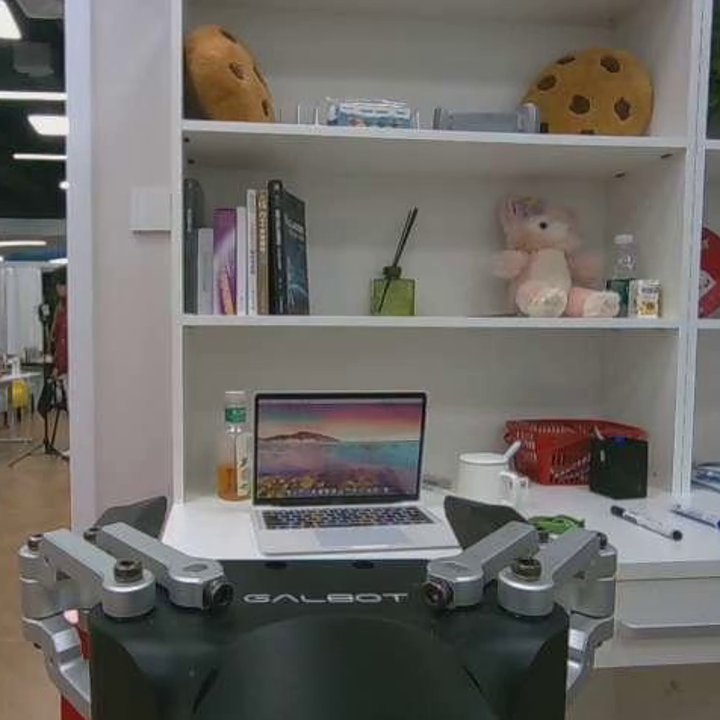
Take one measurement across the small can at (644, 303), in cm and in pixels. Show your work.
True size ≈ 7.5 cm
Edges: (644, 280), (644, 318)
Apparent size = 318 − 280 = 38 px
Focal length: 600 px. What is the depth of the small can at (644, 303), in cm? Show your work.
Distance = focal length × true size / apparent size = 600 × 7.5 / 38 = 118.4 cm
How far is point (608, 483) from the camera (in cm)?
112.5
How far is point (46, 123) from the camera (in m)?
5.83
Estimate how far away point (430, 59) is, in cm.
129.4
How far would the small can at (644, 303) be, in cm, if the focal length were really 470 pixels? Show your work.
Distance = focal length × true size / apparent size = 470 × 7.5 / 38 = 92.8 cm
